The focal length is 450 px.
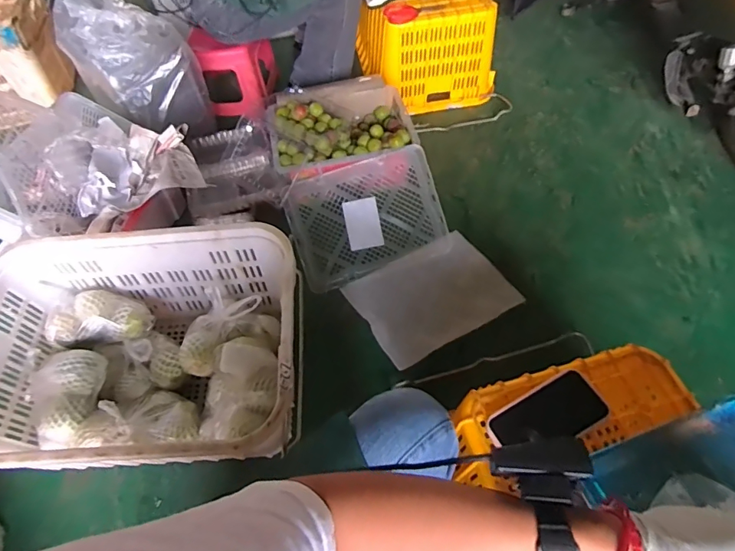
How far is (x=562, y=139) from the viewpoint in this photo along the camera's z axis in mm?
1410

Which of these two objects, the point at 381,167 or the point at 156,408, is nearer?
the point at 156,408

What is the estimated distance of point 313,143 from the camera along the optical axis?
1.103 metres

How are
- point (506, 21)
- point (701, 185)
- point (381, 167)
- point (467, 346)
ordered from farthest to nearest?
point (506, 21) → point (701, 185) → point (381, 167) → point (467, 346)

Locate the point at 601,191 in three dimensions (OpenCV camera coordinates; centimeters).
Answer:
(66.3, -24.2, 130.5)

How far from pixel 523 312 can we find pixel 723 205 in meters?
0.686

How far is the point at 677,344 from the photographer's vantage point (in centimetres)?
104.2

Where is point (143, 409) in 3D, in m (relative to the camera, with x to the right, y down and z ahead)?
(-0.444, 0.265, 0.870)

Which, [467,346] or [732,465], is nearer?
[732,465]

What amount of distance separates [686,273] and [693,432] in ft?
2.428

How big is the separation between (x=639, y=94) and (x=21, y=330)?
190.9cm

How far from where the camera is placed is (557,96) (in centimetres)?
152.5

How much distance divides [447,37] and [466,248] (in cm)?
68.0

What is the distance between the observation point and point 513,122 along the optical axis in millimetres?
1471

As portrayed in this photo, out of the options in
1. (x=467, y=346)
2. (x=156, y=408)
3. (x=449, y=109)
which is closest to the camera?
(x=156, y=408)

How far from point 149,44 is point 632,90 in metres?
1.535

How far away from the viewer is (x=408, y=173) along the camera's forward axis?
1.162 metres

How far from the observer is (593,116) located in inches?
57.13

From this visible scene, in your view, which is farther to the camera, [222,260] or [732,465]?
[222,260]

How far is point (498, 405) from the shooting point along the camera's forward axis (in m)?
0.671

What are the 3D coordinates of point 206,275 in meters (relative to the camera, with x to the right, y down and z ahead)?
(-0.357, -0.001, 0.969)

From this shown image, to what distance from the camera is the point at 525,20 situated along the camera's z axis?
1.761 m

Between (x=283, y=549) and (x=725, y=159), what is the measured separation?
1.644 m
